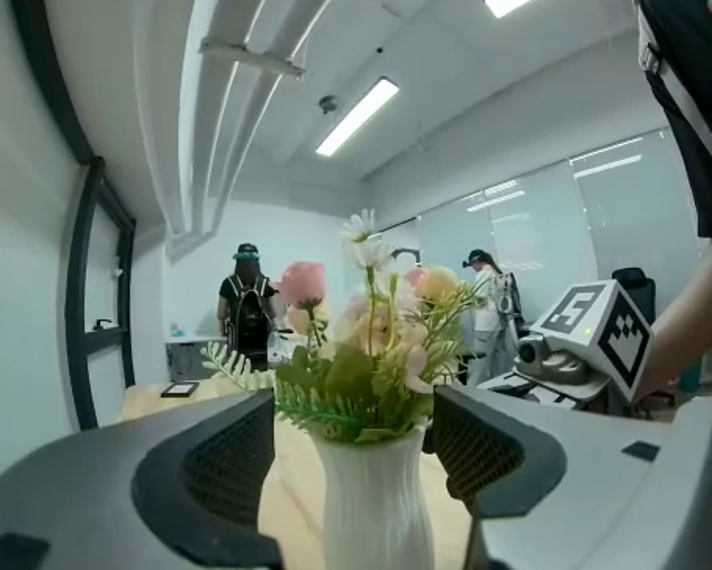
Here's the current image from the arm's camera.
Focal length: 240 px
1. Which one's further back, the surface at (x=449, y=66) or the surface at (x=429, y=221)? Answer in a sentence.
Of the surface at (x=449, y=66) and the surface at (x=429, y=221), the one sitting further away is the surface at (x=429, y=221).
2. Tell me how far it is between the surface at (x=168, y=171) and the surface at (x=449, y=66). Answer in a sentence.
Taking depth into account, the surface at (x=168, y=171) and the surface at (x=449, y=66) are 9.5ft apart.
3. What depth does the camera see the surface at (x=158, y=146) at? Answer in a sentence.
The distance between the lens and the surface at (x=158, y=146) is 3.4ft.
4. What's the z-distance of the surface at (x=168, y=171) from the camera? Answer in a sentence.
From where the picture was taken, the surface at (x=168, y=171) is about 4.3ft away.
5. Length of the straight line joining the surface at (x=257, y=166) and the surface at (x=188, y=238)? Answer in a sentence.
The distance separating the surface at (x=257, y=166) and the surface at (x=188, y=238) is roughly 4.9ft.
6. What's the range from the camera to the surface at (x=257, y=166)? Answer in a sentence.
The camera is separated from the surface at (x=257, y=166) by 10.4ft.
